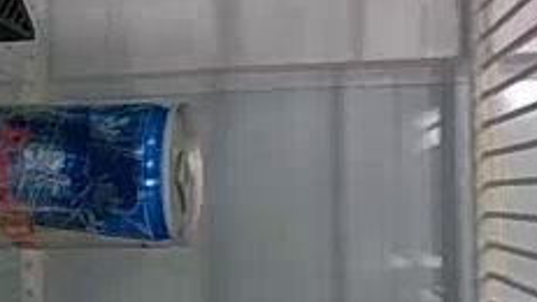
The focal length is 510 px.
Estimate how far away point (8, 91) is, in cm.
32.9
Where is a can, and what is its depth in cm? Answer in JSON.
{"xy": [54, 175], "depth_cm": 15.9}
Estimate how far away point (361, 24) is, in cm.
31.2
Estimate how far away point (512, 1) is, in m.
0.263
